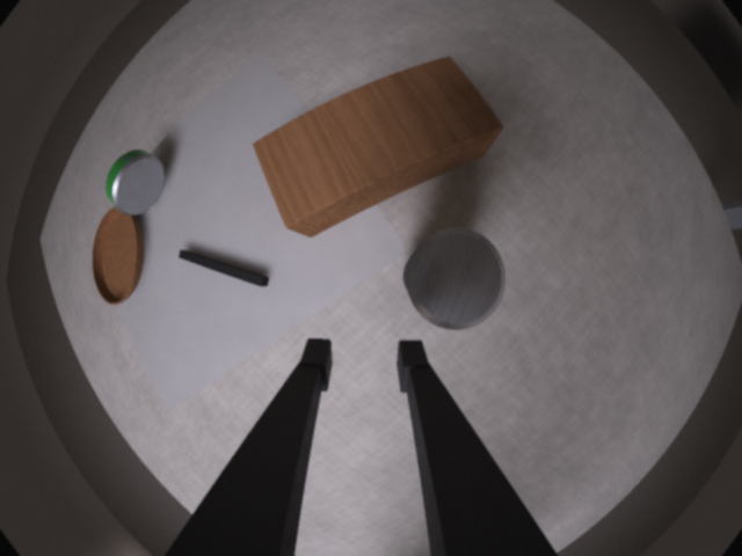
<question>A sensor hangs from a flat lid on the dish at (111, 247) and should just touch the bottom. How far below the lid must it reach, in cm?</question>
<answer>1.7 centimetres</answer>
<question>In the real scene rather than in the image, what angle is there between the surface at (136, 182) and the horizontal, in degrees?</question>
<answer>90 deg</answer>
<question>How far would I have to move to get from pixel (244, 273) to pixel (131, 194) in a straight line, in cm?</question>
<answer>19.7 centimetres</answer>
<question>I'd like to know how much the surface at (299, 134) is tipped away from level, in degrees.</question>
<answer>0 deg</answer>
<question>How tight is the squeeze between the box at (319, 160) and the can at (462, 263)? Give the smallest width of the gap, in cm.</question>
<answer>6.0 centimetres</answer>
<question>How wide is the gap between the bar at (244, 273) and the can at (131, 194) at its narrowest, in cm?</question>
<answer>9.4 centimetres</answer>
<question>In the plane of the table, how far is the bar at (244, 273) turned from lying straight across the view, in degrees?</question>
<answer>15 deg</answer>
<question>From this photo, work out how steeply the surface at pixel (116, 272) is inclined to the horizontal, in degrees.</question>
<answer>0 deg</answer>
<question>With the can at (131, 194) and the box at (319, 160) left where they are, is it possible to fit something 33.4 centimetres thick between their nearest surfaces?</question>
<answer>nope</answer>
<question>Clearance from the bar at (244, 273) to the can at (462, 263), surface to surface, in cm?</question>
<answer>13.9 centimetres</answer>
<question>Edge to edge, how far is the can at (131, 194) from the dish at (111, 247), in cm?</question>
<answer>0.9 centimetres</answer>
